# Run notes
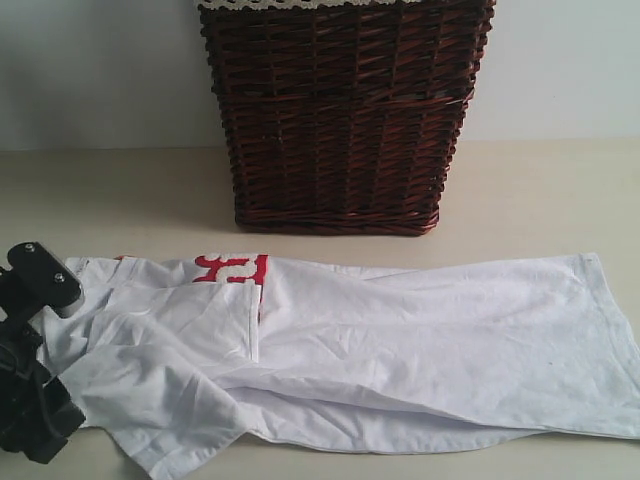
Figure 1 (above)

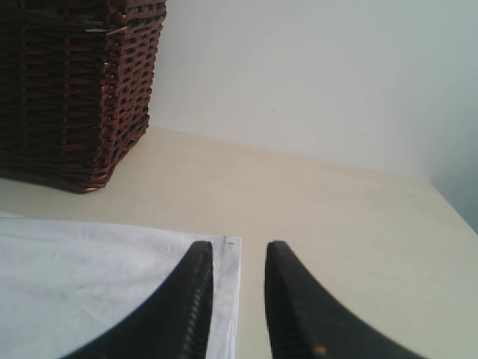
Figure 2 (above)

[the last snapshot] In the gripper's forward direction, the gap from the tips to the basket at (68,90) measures 30.4 centimetres.
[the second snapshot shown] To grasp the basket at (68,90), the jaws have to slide left.
